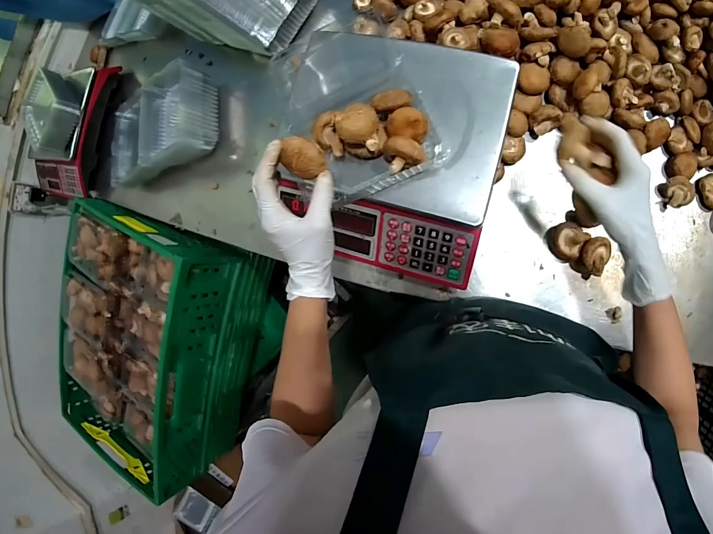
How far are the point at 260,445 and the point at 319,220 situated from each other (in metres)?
0.21

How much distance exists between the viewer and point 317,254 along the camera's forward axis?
372mm

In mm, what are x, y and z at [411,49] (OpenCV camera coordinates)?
(66, -285, 451)

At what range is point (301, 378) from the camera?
1.323 ft

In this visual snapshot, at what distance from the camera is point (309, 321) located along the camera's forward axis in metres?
0.40

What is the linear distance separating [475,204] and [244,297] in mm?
558

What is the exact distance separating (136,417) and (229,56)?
2.647 feet

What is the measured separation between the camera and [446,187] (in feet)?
1.44

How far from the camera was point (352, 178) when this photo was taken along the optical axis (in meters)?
0.47

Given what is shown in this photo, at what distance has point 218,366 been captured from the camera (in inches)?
31.64

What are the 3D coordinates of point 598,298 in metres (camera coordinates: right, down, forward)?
(0.348, 0.052, 0.486)

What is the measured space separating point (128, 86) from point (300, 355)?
0.78m

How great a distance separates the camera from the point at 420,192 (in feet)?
1.47

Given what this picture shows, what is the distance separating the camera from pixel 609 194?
0.28 metres

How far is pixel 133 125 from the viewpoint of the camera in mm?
680

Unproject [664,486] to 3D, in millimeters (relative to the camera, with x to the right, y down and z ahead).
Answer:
(205, 162, 174)

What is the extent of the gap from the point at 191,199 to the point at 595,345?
697 mm

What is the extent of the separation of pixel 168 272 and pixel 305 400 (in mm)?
433
